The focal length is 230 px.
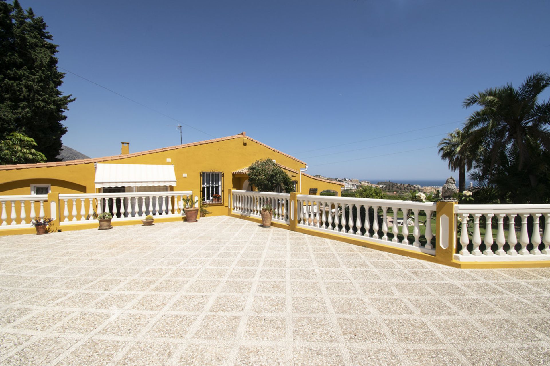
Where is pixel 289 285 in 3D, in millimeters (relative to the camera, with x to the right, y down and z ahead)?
(272, 1961, 4438)

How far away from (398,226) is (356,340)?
4193mm

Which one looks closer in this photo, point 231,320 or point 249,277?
point 231,320

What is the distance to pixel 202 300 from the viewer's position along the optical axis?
3865mm

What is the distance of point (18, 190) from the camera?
11055 mm

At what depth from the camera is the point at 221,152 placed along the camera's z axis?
1529 centimetres

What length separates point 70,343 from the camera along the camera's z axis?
2.90 metres

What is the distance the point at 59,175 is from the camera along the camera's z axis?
11.4 meters

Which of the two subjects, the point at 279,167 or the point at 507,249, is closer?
the point at 507,249

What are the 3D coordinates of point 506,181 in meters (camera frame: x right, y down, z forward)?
(9.78, -0.04, 9.80)

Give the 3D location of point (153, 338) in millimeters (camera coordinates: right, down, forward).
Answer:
(-1562, 1992, 2971)

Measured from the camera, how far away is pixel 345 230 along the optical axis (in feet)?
24.7

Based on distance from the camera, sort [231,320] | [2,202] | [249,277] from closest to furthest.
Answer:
[231,320], [249,277], [2,202]

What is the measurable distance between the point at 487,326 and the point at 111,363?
4.75 metres

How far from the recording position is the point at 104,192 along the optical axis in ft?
42.3

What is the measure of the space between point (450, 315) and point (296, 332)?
2345mm

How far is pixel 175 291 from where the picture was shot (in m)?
4.19

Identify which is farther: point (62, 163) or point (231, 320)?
point (62, 163)

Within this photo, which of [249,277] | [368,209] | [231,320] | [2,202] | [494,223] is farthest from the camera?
[494,223]

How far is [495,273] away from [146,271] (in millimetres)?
7520

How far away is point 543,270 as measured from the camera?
502cm

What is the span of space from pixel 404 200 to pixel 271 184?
573cm

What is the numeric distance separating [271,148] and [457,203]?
14.6 meters
